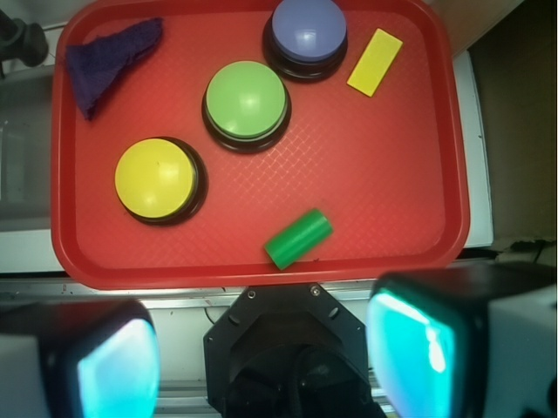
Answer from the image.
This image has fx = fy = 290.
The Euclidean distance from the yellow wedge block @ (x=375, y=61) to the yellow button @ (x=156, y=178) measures 23.8 centimetres.
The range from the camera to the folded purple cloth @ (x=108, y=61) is 26.7 centimetres.
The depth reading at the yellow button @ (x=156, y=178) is 24.5 centimetres.
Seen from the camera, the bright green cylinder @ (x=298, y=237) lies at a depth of 25.6 centimetres.
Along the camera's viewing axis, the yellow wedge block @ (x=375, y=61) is 27.7 centimetres out.
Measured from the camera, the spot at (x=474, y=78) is 30.3 centimetres away.
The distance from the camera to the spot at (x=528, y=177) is 25.0 centimetres.
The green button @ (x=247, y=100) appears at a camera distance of 25.1 centimetres.
